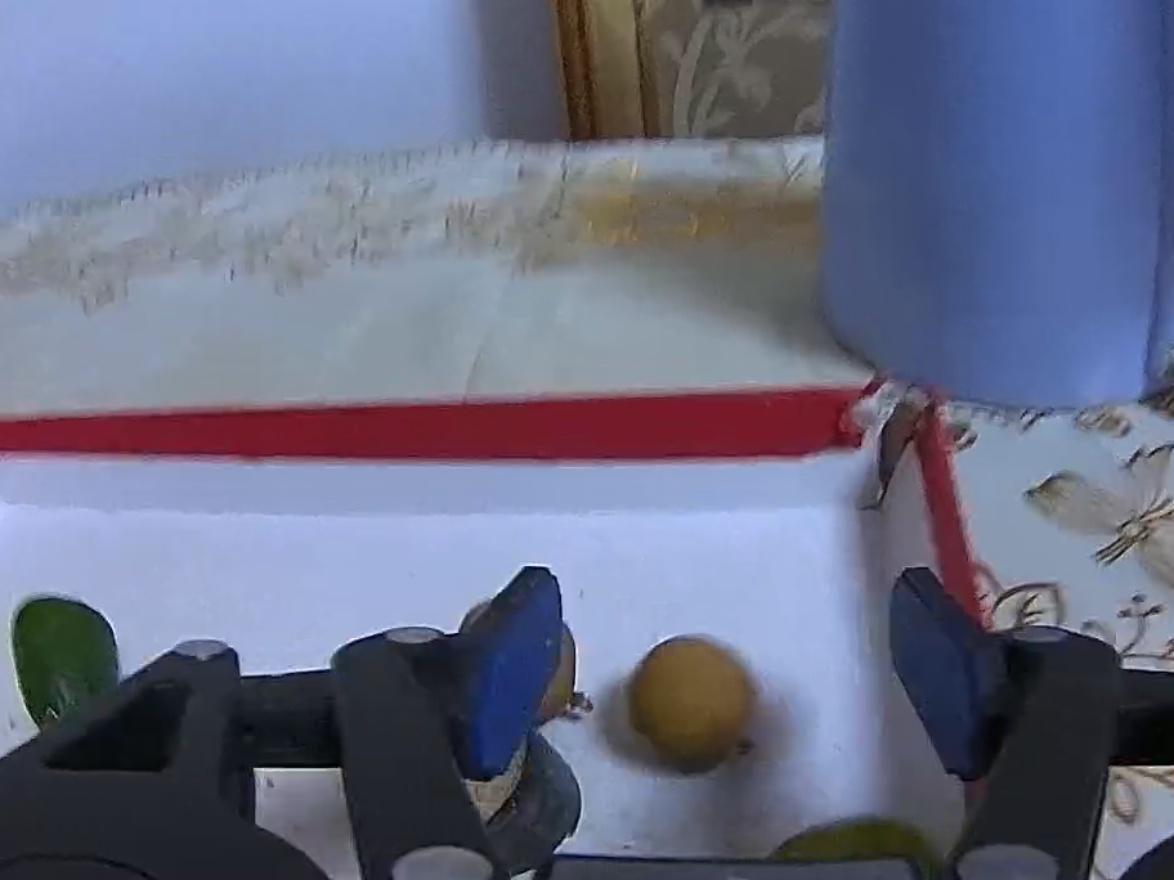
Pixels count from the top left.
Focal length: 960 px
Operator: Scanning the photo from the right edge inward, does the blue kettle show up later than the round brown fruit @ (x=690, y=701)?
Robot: No
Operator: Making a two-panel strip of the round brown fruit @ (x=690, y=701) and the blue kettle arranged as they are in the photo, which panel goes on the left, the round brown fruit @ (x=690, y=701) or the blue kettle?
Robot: The round brown fruit
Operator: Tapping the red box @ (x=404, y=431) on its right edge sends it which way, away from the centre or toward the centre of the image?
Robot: Away from the centre
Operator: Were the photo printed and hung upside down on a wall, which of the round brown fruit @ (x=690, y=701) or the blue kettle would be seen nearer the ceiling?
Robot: The round brown fruit
